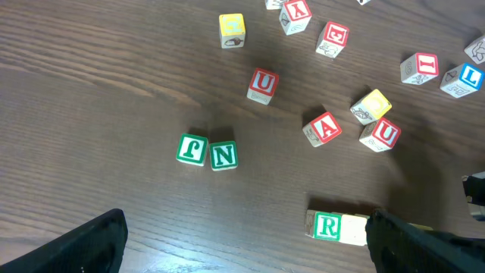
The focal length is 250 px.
Do you know how wide the green-faced cube at pixel (192, 146) is, in centimeters? Answer in JSON. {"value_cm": 3.0}
Can you tell how far the green-faced cube at pixel (192, 146) is from the camera, in centimeters? Answer in JSON. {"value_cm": 27.3}
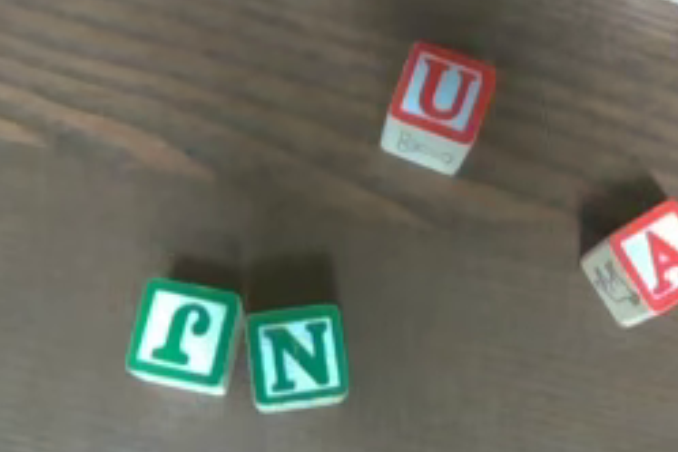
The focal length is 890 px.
Can you tell how far the green-faced cube at pixel (186, 319) is from the camera, in centimeters? Answer in JSON. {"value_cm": 27.3}
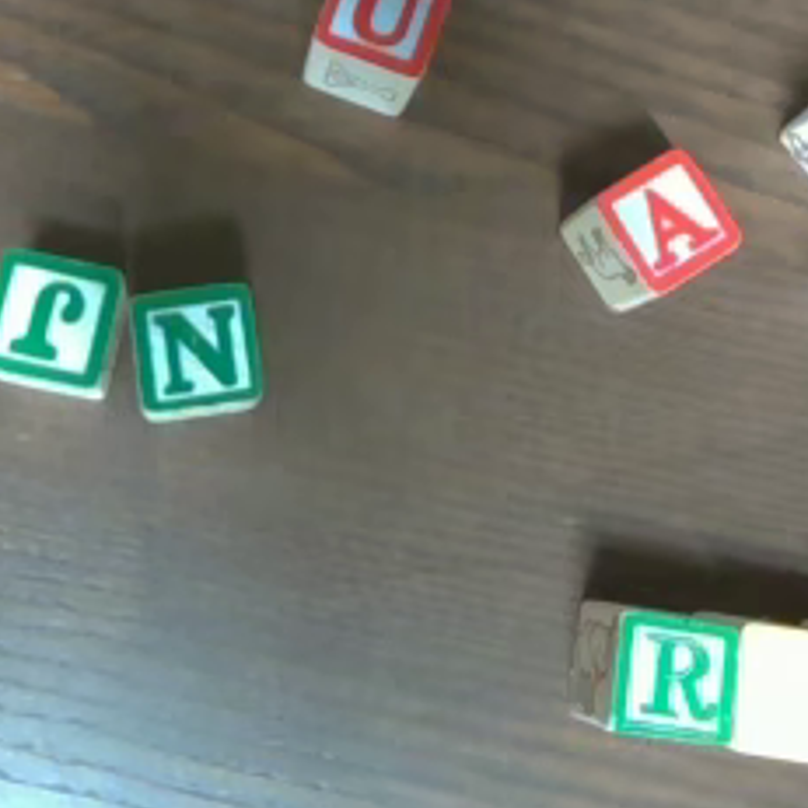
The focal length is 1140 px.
Can you tell how far the green-edged cube at pixel (652, 662) is from the camera, in centimeters? Answer in JSON. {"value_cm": 26.9}
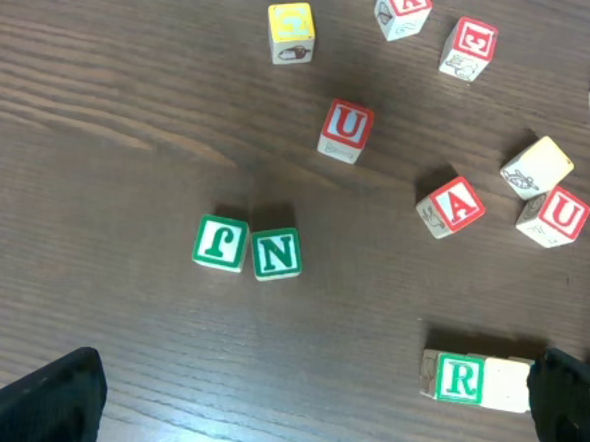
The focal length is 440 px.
Can you tell how far the yellow-topped cube at pixel (290, 26) is from the camera, in centimeters? Answer in JSON. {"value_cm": 30.6}
